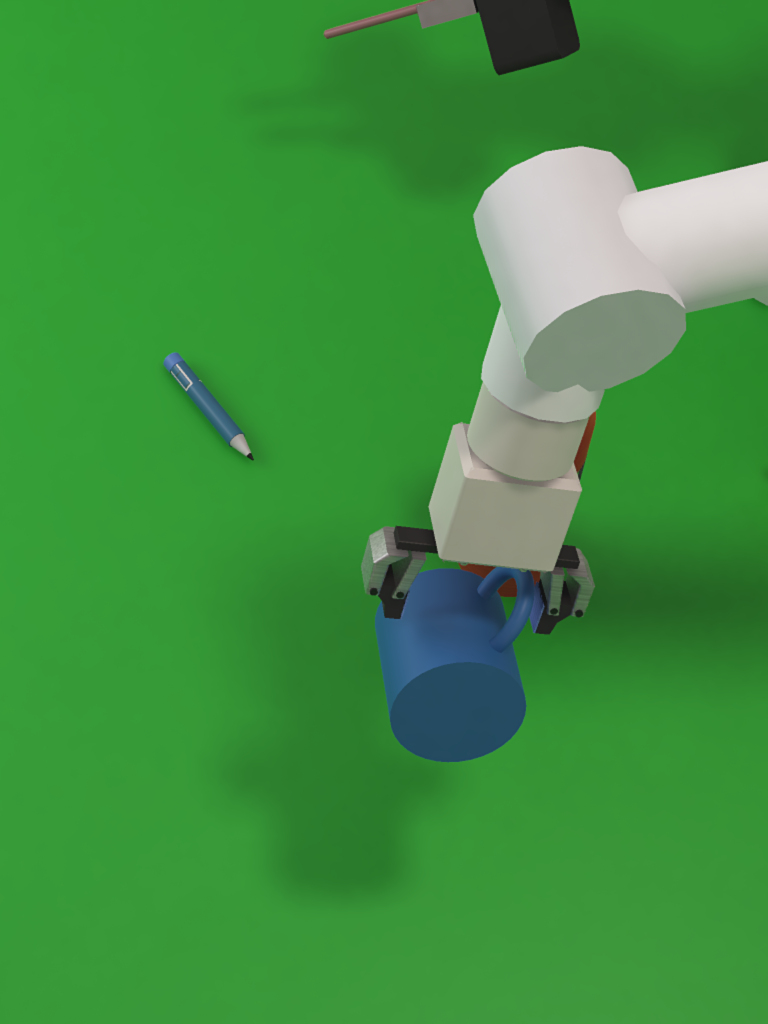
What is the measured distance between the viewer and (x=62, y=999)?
127.3 cm

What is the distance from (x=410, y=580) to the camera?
1.090 m

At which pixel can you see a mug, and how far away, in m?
[455, 663], 1.095 m

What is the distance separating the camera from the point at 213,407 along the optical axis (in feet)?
4.909

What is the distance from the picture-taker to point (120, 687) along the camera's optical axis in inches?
54.67

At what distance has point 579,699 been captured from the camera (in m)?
1.405

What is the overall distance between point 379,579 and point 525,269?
0.211 meters

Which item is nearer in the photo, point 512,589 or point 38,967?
point 38,967

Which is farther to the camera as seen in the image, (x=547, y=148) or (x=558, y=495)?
(x=547, y=148)

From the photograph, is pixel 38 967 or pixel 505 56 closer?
pixel 38 967

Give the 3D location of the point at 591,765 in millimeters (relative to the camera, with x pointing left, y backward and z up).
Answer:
(-144, -1379, -176)

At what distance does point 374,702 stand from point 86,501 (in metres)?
0.265

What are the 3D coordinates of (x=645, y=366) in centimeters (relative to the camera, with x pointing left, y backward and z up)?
(-13.2, -100.1, 7.3)

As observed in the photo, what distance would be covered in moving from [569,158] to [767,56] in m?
0.827

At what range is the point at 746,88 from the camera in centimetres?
171.6

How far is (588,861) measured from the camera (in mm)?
1342

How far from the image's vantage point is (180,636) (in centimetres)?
141.2

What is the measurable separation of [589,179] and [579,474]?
1.268 feet
